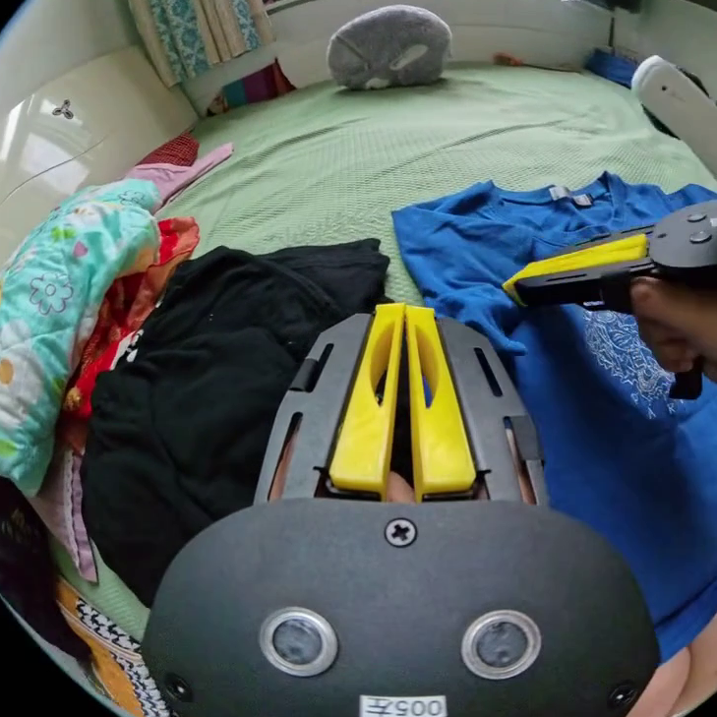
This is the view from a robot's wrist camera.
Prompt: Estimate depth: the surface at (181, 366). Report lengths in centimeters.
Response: 27.7 cm

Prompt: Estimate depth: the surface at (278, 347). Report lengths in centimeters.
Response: 24.0 cm

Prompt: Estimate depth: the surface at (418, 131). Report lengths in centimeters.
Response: 45.9 cm

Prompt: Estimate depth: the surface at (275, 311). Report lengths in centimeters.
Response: 28.2 cm

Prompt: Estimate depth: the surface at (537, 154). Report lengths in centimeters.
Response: 34.2 cm

